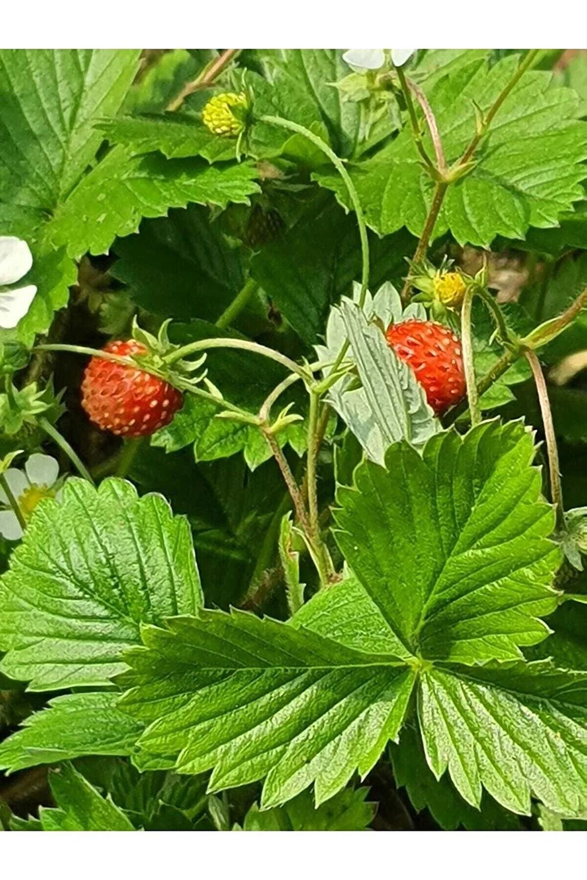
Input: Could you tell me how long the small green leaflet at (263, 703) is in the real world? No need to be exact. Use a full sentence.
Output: Taking its longest dimension, the small green leaflet at (263, 703) measures about 4 centimetres.
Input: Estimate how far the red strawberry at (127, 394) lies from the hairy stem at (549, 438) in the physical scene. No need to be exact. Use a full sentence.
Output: The estimated distance from the red strawberry at (127, 394) to the hairy stem at (549, 438) is 6 centimetres.
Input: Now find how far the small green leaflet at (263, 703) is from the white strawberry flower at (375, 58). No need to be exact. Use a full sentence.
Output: The white strawberry flower at (375, 58) and the small green leaflet at (263, 703) sit about 11 centimetres from each other.
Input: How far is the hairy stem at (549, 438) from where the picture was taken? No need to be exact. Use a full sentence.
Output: The estimated depth of the hairy stem at (549, 438) from the camera is 23 centimetres.
